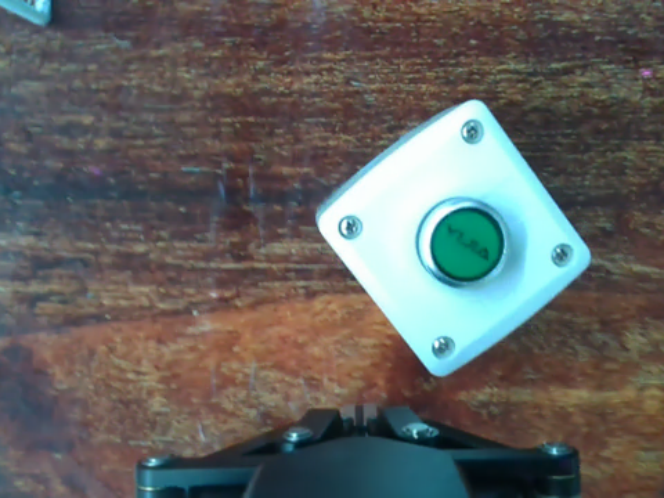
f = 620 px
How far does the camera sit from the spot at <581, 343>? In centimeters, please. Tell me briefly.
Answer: About 28.9 cm.
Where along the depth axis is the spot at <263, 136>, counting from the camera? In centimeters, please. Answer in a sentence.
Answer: It's about 27.5 cm away.
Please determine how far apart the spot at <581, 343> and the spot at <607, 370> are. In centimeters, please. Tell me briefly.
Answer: Roughly 1.8 cm in a straight line.
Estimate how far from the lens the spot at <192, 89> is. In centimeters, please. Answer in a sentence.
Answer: It's roughly 27.2 cm from the lens.
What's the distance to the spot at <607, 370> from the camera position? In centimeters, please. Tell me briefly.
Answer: Roughly 29.1 cm.
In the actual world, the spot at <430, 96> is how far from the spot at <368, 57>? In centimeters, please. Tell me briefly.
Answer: approx 3.2 cm
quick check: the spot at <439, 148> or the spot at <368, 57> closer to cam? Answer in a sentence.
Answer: The nearer one is the spot at <439, 148>.
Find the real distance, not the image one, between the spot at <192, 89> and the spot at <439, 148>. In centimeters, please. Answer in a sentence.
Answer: The distance is about 12.1 cm.
